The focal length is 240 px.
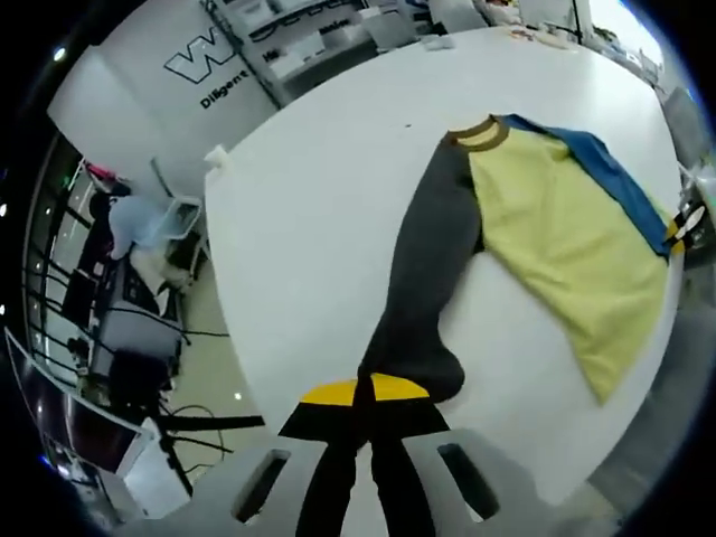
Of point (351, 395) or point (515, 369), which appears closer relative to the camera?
point (351, 395)

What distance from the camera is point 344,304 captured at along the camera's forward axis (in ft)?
0.940

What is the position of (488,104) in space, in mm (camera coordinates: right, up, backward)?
(268, 347, -363)

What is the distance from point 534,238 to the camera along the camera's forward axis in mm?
227

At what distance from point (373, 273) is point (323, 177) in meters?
0.227

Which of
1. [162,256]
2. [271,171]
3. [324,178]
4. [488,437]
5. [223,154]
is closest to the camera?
[488,437]

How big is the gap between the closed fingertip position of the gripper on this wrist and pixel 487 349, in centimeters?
15.7

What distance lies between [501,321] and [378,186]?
0.849 feet

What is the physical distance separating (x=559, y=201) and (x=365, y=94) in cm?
56.5

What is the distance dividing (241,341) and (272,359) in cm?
7.4

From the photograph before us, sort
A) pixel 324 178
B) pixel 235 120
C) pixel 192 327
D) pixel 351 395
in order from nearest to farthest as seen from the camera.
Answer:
pixel 351 395 → pixel 324 178 → pixel 192 327 → pixel 235 120

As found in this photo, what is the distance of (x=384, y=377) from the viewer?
0.105m

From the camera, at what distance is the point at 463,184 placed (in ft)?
0.959

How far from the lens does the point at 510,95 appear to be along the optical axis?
0.358 metres

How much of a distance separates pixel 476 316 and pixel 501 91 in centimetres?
54.0

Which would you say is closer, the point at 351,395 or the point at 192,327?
the point at 351,395

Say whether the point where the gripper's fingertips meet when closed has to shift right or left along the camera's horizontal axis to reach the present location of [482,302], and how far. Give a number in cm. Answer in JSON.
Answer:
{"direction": "right", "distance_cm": 13.1}

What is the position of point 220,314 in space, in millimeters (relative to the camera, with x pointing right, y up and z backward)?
(-994, -331, -1437)

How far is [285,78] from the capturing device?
1369mm

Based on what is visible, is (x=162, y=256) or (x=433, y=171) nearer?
(x=433, y=171)

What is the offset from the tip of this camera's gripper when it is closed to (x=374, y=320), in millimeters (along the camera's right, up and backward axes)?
(16, -9, -140)

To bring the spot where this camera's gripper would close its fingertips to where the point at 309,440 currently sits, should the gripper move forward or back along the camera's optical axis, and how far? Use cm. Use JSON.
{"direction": "back", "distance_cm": 6.5}

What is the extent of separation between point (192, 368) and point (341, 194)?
5.944 feet

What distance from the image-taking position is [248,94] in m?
1.672

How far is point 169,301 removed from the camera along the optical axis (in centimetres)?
143.4

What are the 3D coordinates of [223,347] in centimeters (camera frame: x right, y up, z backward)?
(-91.9, -52.6, -131.3)

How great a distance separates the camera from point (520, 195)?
256 millimetres
